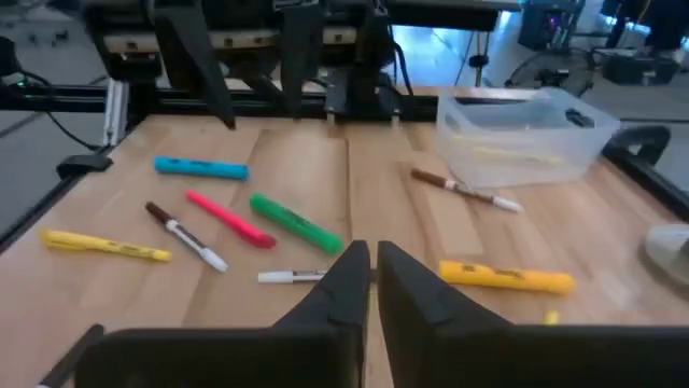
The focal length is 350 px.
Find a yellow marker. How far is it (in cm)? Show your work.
Location: (66, 240)
Opposite edges: (41, 237), (169, 253)
Span in the image = sqrt((169 - 41)^2 + (253 - 237)^2) = 129 px
True span ≈ 12.7 cm
Depth = focal length * true span / span in the image = 350 * 12.7 / 129 = 34.5 cm
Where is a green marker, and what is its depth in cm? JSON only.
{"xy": [264, 205], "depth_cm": 37.7}
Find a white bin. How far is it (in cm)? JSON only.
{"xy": [530, 141], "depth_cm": 41.6}
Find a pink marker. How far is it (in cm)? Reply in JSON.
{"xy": [248, 231], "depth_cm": 34.9}
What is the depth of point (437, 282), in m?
0.076
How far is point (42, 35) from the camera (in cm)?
368.4
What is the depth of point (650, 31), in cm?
359.0
